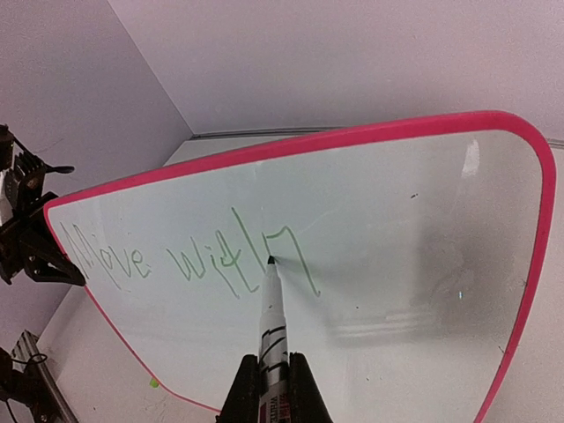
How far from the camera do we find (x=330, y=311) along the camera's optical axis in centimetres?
14.1

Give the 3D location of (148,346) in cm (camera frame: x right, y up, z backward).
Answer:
(-12.7, -13.5, -26.6)

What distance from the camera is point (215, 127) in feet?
2.75

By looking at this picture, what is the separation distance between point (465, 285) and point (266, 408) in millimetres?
91

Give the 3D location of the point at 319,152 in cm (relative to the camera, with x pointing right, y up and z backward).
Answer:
(1.5, 2.1, -10.4)

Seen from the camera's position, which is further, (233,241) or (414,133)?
(233,241)

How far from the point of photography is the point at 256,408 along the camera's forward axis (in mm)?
70

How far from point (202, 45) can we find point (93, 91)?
0.30 metres

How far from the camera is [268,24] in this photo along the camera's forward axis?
1.673 feet

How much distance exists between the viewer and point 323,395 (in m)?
0.08

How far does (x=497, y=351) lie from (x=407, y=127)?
12.2cm

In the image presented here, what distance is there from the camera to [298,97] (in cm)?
62.8

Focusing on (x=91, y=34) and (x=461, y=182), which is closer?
(x=461, y=182)

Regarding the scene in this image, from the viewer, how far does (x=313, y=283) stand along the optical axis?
136 millimetres

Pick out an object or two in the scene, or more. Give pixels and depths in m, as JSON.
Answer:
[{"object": "marker", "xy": [274, 326], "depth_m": 0.101}]

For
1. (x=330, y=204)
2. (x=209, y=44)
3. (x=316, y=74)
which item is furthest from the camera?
(x=209, y=44)

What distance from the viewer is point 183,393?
1.010 ft

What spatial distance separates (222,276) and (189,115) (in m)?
0.79
